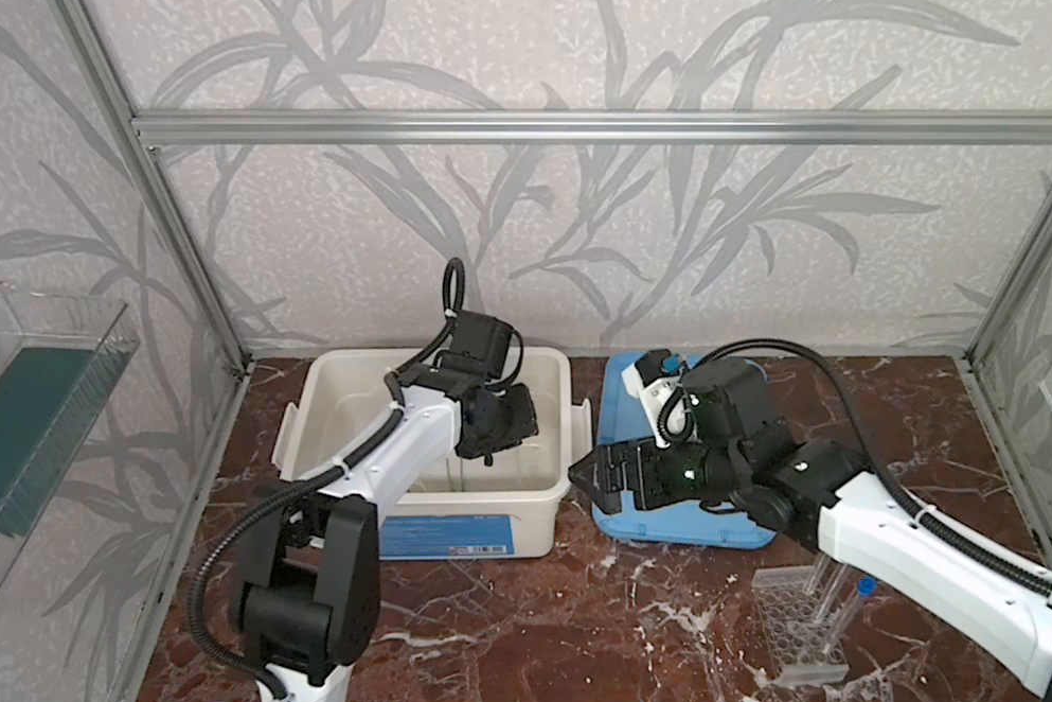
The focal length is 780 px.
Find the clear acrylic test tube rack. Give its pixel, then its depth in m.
(787, 600), 0.940 m
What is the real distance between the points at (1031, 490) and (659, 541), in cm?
56.9
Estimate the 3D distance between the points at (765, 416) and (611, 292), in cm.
60.3
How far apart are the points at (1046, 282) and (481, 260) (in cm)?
81.7
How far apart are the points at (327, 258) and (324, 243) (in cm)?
2.8
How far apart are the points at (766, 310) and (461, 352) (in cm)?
60.6
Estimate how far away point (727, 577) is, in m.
0.991
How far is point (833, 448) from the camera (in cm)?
61.5
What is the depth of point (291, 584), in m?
0.569
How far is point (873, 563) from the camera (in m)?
0.562
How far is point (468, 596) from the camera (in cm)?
97.2
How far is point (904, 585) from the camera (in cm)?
54.9
